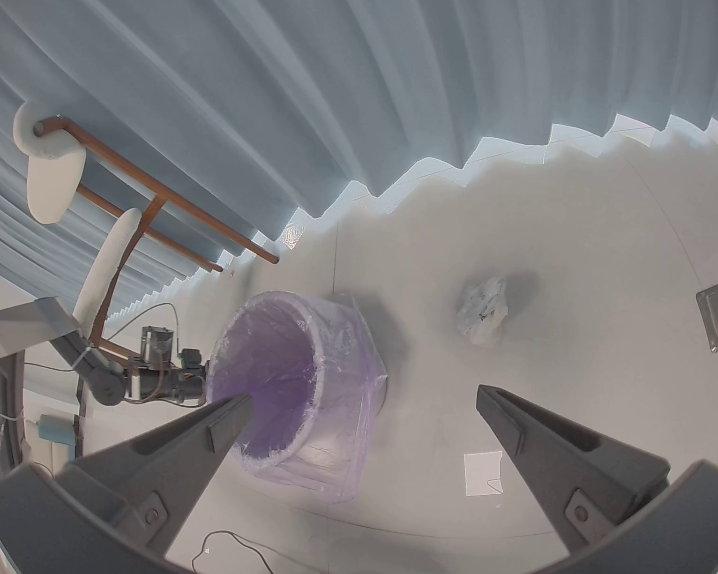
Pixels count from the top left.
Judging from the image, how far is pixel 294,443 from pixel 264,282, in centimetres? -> I get 57.7 centimetres.
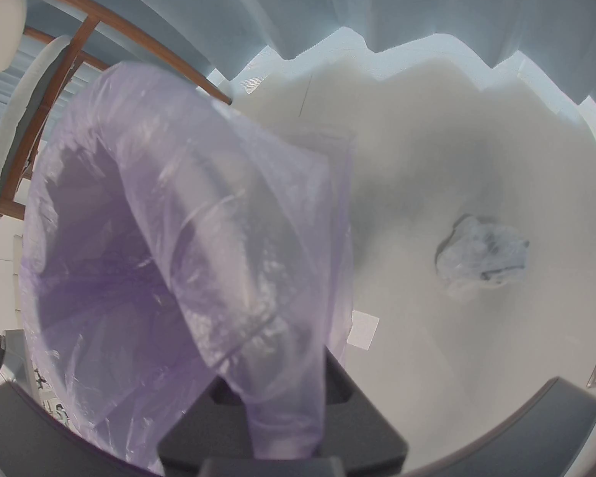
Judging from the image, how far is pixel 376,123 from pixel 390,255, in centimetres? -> I get 22.4 centimetres.
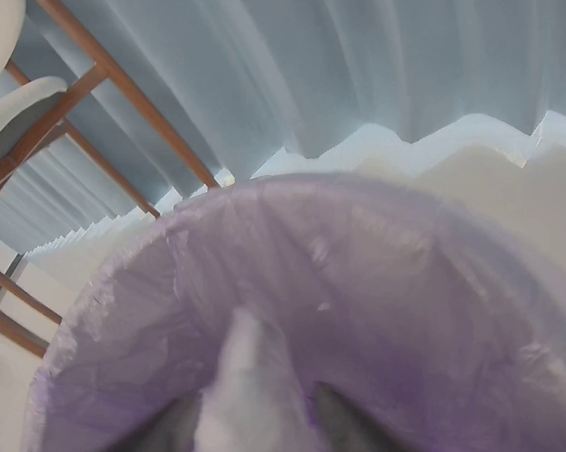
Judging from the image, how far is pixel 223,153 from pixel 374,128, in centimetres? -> I get 31.2 centimetres.
